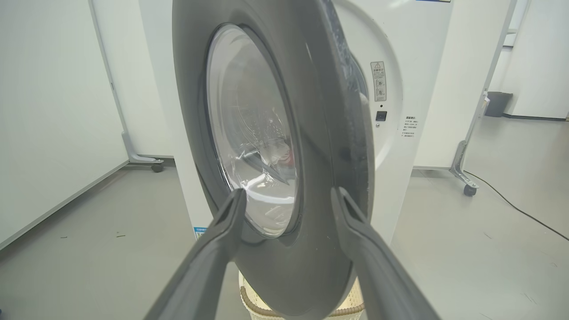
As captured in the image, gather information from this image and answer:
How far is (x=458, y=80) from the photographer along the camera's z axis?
0.897 metres

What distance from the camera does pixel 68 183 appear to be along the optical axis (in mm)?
862

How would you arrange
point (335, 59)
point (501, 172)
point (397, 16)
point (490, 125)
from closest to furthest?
point (335, 59) < point (397, 16) < point (501, 172) < point (490, 125)

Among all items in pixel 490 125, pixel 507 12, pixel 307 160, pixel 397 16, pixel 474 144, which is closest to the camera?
pixel 307 160

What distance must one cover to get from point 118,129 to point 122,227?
1.844 feet

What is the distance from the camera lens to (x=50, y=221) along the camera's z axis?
829 mm

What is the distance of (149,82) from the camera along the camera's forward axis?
102.2 centimetres

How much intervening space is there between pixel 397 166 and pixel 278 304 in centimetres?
39.0

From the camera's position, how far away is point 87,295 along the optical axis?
0.549m

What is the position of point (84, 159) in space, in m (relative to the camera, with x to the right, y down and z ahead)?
(-0.864, 0.011, 0.924)

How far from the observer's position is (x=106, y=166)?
1047 millimetres

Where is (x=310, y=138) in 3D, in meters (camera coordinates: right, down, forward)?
(0.015, -0.009, 0.116)

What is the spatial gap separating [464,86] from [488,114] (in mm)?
2267

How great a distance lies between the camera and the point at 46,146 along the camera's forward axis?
75.8cm

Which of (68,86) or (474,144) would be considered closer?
(68,86)

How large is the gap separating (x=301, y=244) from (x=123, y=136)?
131.0 centimetres

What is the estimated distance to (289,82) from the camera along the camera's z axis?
0.114 meters

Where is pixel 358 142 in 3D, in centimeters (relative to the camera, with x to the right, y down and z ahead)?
(3.7, -0.7, 10.6)

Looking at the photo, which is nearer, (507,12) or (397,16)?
(397,16)

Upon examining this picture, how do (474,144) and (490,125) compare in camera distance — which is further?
(490,125)

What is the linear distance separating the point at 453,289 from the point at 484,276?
127 mm

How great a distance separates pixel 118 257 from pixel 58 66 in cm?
73.4

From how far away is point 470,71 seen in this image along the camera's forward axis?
87.6 centimetres
